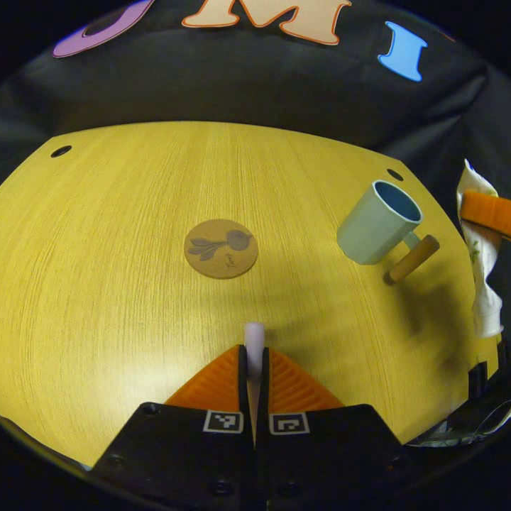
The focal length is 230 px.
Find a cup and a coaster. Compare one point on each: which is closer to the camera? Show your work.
Cup: at (385, 217), depth ≈ 21.1 cm
Coaster: at (221, 243), depth ≈ 25.5 cm
Compare the depths: 21.1 < 25.5
Closer to the camera: cup
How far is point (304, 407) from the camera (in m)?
0.081
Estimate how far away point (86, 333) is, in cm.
16.5
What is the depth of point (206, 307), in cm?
21.0
